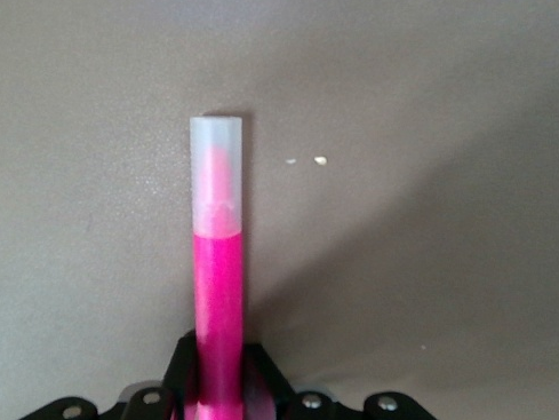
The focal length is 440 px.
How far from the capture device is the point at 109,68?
0.450ft

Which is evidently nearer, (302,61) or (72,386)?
(302,61)

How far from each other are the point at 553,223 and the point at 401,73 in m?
0.063

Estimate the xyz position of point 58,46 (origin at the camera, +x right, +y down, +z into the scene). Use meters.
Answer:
(-0.071, -0.053, 0.137)

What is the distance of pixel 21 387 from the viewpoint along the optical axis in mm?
170

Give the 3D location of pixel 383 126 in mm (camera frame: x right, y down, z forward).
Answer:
(31, -25, 132)

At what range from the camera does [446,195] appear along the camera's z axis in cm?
13.4

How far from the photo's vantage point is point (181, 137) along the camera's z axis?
0.458 feet

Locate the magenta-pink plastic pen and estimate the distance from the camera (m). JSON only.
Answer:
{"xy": [217, 307], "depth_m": 0.140}

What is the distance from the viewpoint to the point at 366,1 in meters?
0.125

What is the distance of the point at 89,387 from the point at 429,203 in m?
0.140

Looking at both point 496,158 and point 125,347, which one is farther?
point 125,347

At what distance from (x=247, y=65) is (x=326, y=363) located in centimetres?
10.1

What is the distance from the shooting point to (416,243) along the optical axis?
139 millimetres

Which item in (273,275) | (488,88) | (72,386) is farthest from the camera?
(72,386)

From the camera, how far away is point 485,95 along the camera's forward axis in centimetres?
12.7

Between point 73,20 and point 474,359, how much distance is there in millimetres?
167

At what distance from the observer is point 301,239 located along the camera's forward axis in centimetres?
14.3
